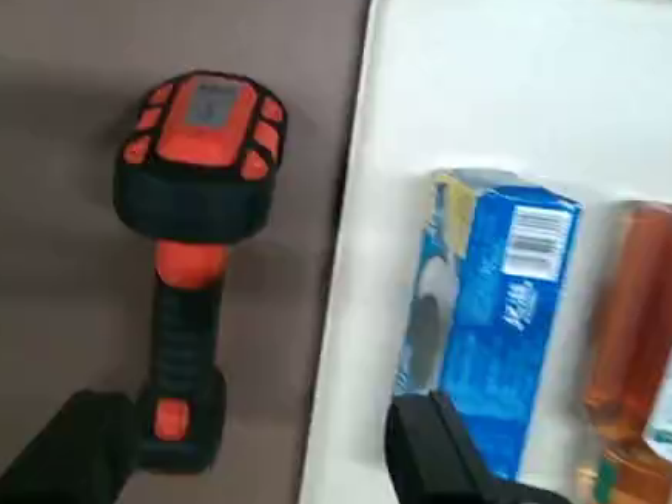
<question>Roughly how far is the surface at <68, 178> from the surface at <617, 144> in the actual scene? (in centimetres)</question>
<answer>30.3 centimetres.</answer>
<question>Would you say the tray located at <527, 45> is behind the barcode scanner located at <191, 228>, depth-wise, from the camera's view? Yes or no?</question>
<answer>Yes.</answer>
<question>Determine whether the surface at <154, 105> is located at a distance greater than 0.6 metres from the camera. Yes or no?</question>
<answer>No.</answer>
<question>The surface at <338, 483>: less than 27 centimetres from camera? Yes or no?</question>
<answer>No.</answer>
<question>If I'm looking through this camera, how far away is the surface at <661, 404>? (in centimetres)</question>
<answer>31.2 centimetres.</answer>
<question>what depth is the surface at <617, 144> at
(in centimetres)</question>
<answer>33.5 centimetres.</answer>
